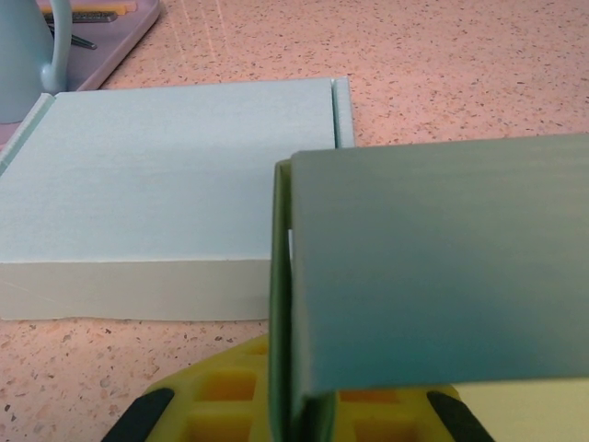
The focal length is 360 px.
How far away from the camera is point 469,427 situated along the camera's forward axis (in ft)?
0.170

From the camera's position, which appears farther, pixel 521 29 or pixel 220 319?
pixel 521 29

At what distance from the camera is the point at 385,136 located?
0.208 metres

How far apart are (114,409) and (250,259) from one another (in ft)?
0.256

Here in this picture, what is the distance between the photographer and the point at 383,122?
21.5 cm

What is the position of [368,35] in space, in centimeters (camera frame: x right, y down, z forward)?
(5.9, -14.6, 28.1)

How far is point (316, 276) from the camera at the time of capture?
0.060 metres

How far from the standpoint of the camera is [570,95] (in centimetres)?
22.0

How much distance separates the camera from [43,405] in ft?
0.433

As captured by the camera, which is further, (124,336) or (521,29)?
(521,29)

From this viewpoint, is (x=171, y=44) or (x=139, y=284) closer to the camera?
(x=139, y=284)

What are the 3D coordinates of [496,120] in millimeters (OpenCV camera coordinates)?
(120, -59, 210)

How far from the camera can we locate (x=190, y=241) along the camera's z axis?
0.121 meters

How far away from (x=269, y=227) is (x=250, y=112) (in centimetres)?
6.5

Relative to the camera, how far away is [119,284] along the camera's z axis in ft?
0.423

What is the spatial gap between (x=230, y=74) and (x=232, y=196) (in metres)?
0.163

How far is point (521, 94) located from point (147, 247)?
0.235 meters
